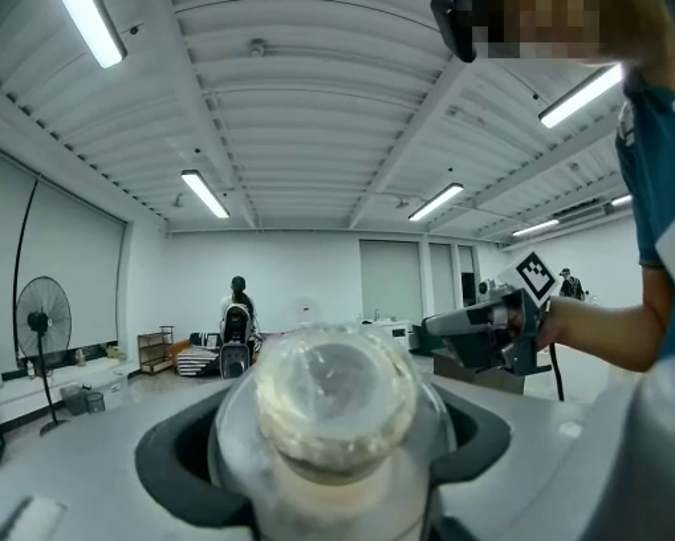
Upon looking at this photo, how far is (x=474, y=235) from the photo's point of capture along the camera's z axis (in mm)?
4979

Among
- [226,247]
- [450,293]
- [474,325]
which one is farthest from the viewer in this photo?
[450,293]

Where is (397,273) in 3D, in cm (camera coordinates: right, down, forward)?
(140.5, 7.0, 460.4)

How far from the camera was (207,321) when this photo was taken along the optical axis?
11.387 ft

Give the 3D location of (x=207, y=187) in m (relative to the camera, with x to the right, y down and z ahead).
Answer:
(-1.487, -0.978, 1.996)

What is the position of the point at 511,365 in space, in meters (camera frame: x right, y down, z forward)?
(0.229, 0.120, 0.196)

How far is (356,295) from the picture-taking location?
4.214 meters

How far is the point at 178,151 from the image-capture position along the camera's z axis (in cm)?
174.8

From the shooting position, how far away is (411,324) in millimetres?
4160

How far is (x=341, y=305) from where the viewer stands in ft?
13.445

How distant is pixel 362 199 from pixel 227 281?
3000 mm

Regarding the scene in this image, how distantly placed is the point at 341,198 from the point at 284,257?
1.667 metres

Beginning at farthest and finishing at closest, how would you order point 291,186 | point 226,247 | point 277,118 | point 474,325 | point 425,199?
point 226,247, point 425,199, point 291,186, point 277,118, point 474,325

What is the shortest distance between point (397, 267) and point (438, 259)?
1.295m

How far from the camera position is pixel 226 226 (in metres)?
3.702

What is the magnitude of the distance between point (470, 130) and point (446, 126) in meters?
0.296

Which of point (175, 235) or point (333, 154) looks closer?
point (333, 154)

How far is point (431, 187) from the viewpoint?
2948mm

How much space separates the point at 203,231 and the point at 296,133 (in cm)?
312.3

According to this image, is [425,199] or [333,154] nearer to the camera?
[333,154]

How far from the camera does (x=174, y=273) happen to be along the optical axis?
135.54 inches

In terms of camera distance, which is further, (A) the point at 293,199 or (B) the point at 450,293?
(B) the point at 450,293

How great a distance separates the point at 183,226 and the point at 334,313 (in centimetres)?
366.7
